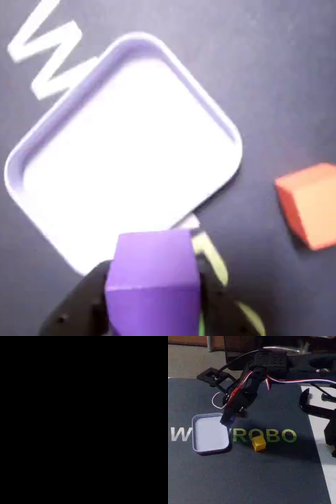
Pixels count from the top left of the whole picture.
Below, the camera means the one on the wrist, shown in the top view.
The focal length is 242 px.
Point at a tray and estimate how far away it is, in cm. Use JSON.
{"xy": [40, 150], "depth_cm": 14.2}
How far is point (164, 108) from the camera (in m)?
0.128
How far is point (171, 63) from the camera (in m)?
0.119
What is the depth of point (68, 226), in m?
0.143
